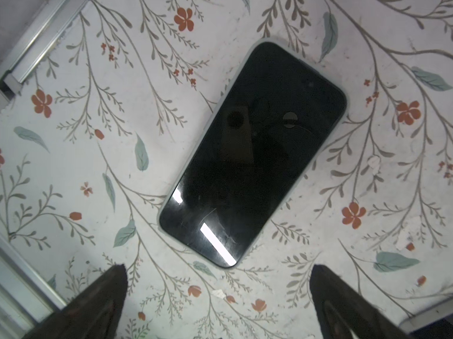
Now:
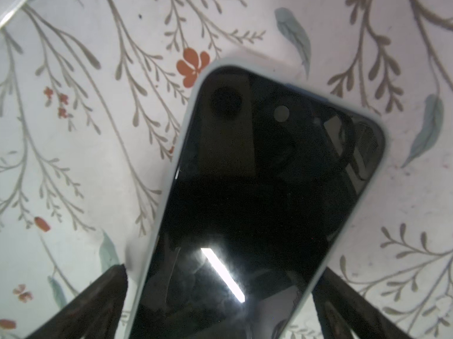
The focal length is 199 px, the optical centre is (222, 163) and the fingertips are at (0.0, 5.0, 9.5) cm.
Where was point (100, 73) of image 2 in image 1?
[131, 30]
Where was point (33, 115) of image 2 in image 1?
[95, 61]
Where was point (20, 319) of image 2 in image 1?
[84, 211]
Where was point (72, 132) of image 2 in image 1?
[117, 68]
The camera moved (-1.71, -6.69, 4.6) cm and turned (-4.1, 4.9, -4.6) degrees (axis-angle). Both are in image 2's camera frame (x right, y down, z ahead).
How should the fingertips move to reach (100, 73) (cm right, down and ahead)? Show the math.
Same point in image 1: (131, 30)
Lens distortion: small, but non-square pixels can throw off triangulation
Estimated depth ≈ 7.8 cm
Right of the camera ≈ -4.8 cm
Down from the camera ≈ -3.3 cm
Offset = (right, down, depth) − fingertips = (-4.8, -3.3, 7.8) − (0.0, 5.0, 9.5) = (-4.8, -8.3, -1.7) cm
If I closed now, would that point be between the fingertips? no
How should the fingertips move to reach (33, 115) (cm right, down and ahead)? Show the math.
Same point in image 1: (95, 61)
Lens distortion: small, but non-square pixels can throw off triangulation
Estimated depth ≈ 8.3 cm
Right of the camera = (x − centre x) × depth / focal length = (33 − 222) × 8.3 / 199 = -7.9 cm
Down from the camera = (y − centre y) × depth / focal length = (115 − 163) × 8.3 / 199 = -2.0 cm
Offset = (right, down, depth) − fingertips = (-7.9, -2.0, 8.3) − (0.0, 5.0, 9.5) = (-7.9, -7.0, -1.2) cm
If I closed now, would that point be between the fingertips? no
